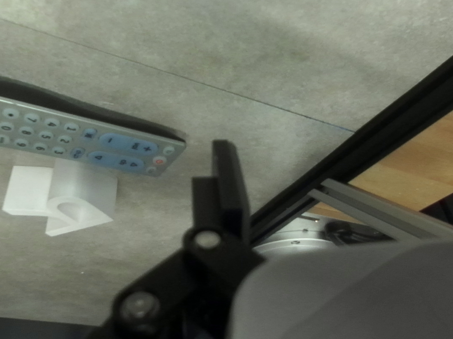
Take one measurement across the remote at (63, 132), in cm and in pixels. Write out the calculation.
Physical size ≈ 4.1 cm
Opposite edges: (58, 157), (70, 99)
Apparent size = √((70 - 58)² + (157 - 99)²) = 59 px
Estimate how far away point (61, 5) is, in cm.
23.4
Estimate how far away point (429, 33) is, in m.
0.256
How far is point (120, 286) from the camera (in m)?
0.605
